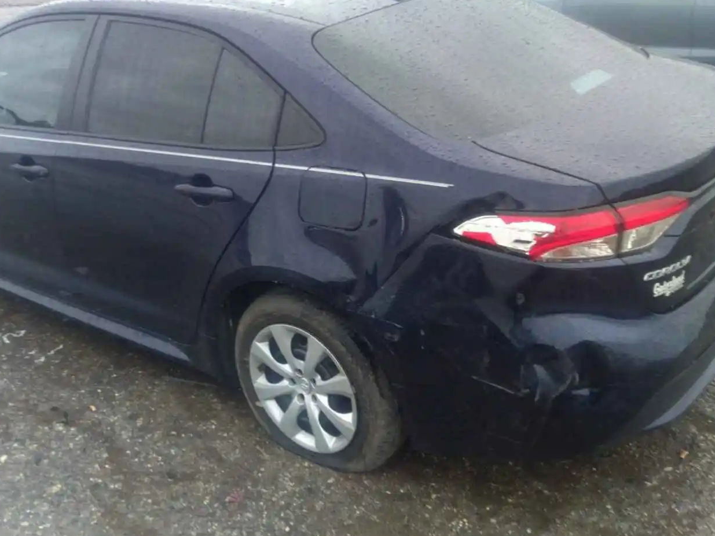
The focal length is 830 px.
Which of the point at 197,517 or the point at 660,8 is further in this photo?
the point at 660,8

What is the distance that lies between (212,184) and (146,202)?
1.20ft

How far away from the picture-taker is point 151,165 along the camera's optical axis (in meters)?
3.02

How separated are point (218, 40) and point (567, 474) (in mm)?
1961

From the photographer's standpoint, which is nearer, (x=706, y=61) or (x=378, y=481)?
(x=378, y=481)

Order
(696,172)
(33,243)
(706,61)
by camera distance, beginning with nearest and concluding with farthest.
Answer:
(696,172) < (33,243) < (706,61)

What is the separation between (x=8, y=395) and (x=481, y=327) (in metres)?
2.19

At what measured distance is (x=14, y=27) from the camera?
142 inches

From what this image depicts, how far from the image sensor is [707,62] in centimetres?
702

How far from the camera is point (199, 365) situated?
323cm

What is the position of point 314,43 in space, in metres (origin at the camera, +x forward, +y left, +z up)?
(2.74, 0.15, 0.75)

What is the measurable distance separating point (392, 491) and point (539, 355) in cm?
84

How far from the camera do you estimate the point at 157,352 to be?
10.9 ft

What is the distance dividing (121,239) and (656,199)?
196cm

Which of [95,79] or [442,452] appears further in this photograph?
[95,79]

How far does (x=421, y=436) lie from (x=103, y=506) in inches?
44.6

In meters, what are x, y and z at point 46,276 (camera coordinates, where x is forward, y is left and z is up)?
(3.63, 1.39, -0.04)

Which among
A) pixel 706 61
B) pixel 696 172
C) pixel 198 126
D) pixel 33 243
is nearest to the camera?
pixel 696 172

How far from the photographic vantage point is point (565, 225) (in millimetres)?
2267

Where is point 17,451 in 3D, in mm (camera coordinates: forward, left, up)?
(3138, 1309, -704)

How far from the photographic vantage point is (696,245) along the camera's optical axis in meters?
2.51

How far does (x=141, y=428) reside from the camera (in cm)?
326

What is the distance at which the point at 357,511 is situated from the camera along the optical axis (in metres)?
2.80
